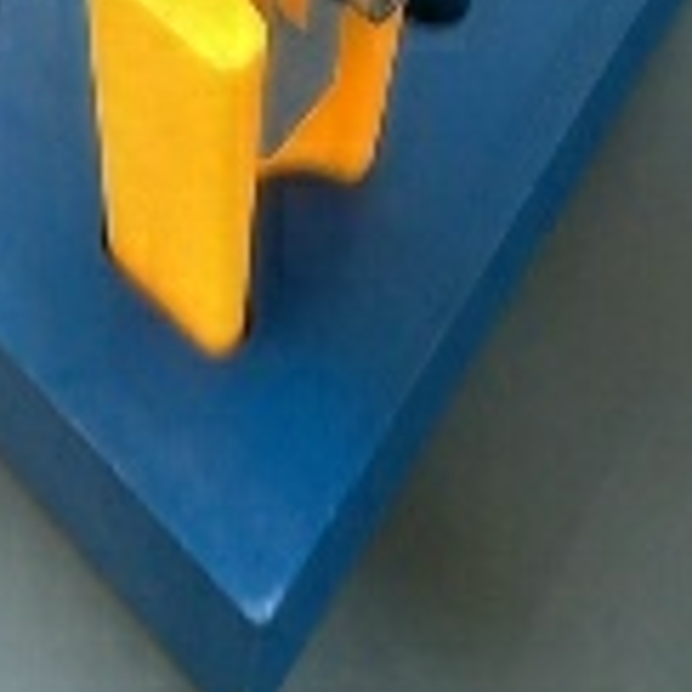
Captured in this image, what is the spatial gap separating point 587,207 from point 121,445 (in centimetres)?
14.8

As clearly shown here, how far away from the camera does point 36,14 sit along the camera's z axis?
18.0cm

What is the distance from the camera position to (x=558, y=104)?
0.615 ft

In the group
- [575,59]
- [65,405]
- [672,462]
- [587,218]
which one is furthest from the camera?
[587,218]

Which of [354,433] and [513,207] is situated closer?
[354,433]

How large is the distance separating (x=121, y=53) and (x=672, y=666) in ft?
0.474

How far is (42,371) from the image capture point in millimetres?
145

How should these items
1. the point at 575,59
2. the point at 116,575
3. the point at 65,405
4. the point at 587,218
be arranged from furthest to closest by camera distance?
the point at 587,218 → the point at 575,59 → the point at 116,575 → the point at 65,405

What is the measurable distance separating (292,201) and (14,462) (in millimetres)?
71

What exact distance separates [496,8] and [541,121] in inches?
1.02

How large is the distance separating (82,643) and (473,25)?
0.419ft

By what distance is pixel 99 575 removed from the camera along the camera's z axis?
184 millimetres

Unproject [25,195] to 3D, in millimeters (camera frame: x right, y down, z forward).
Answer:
(-61, -21, 160)

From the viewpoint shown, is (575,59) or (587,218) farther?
(587,218)

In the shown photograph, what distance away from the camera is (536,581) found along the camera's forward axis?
200mm

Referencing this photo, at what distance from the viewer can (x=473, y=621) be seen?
19.4 centimetres

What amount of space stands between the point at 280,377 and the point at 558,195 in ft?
0.309

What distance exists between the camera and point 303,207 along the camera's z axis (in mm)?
168

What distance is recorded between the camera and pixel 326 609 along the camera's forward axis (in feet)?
0.615

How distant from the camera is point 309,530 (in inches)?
5.58

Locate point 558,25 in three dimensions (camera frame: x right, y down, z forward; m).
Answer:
(0.045, -0.052, 0.198)

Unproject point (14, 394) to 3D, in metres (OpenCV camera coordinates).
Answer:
(-0.060, 0.007, 0.154)

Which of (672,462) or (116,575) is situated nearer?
(116,575)
